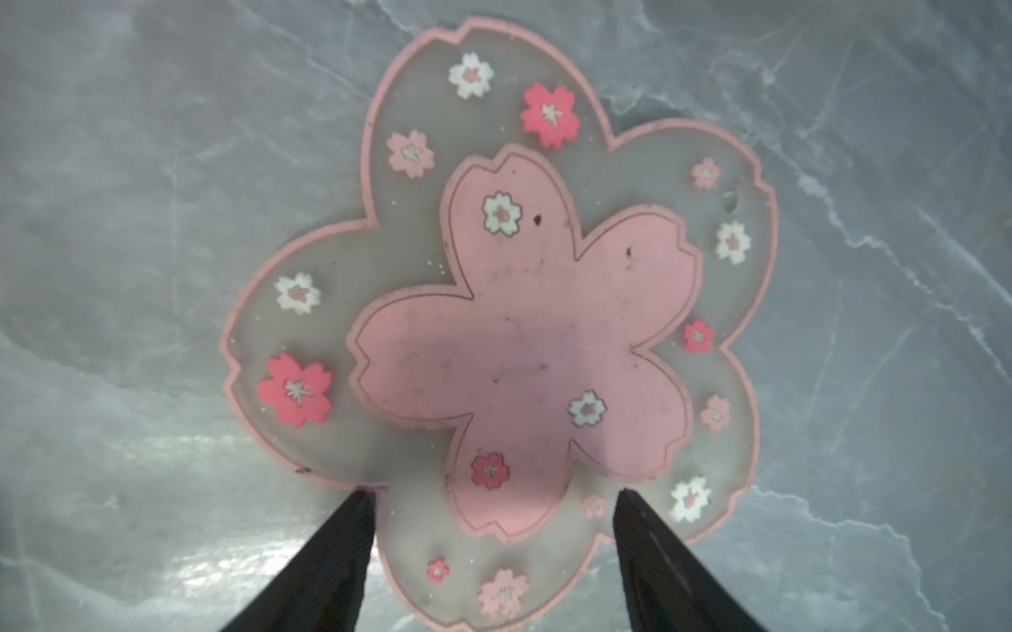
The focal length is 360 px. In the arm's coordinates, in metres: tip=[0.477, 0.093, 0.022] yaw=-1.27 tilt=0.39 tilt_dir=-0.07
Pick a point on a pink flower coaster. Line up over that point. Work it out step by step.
Pink flower coaster: pixel (522, 317)
Spot straight below the gripper: (486, 492)
Gap right in the picture ≈ 0.009 m
Gap up in the picture ≈ 0.047 m
Picture right, in the arm's axes = (cos(yaw), sin(yaw)) = (cos(-1.27), sin(-1.27)) = (0.296, -0.955)
Picture up, in the arm's axes = (-sin(yaw), cos(yaw)) = (0.955, 0.296)
Move = gap right × picture right + gap up × picture up = 0.009 × (0.296, -0.955) + 0.047 × (0.955, 0.296) = (0.048, 0.005) m
Goal = tip + move = (0.477, 0.093) + (0.048, 0.005) = (0.525, 0.098) m
Distance to move = √(0.048² + 0.005²) = 0.048 m
Lined up to begin with (within 0.02 m)? 0.048 ≥ 0.02, so no
